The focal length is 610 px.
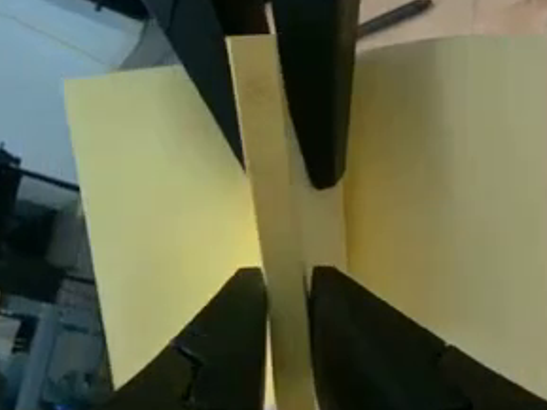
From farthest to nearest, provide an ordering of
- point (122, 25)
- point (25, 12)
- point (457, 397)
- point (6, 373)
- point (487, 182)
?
point (122, 25) > point (25, 12) > point (6, 373) > point (487, 182) > point (457, 397)

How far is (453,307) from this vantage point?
0.117m

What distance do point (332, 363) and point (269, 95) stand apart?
0.134 ft

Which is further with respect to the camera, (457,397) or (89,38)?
(89,38)

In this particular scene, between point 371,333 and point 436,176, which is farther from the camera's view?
point 436,176

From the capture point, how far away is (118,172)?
0.393ft

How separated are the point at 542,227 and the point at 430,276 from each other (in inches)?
0.85

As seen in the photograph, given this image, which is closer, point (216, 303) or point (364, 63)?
point (216, 303)

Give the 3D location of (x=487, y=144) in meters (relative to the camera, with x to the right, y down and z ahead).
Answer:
(0.039, -0.011, 0.116)

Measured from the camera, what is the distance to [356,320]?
8.4 cm

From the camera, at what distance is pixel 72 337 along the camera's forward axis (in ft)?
11.397

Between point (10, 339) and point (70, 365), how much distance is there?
374mm

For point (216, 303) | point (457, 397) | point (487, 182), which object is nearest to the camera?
point (457, 397)

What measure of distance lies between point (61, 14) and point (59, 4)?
0.239ft

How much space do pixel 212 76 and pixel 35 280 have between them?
358.3 cm

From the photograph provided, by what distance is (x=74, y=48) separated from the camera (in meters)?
4.421

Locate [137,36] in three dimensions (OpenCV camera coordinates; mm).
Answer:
(-1135, -1392, 4962)

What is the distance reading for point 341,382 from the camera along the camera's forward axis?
0.076 metres

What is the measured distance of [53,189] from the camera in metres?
3.880

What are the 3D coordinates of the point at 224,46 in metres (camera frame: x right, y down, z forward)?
(-0.009, -0.028, 0.106)

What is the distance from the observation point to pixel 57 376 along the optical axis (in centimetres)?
337.0

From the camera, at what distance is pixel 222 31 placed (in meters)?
0.104
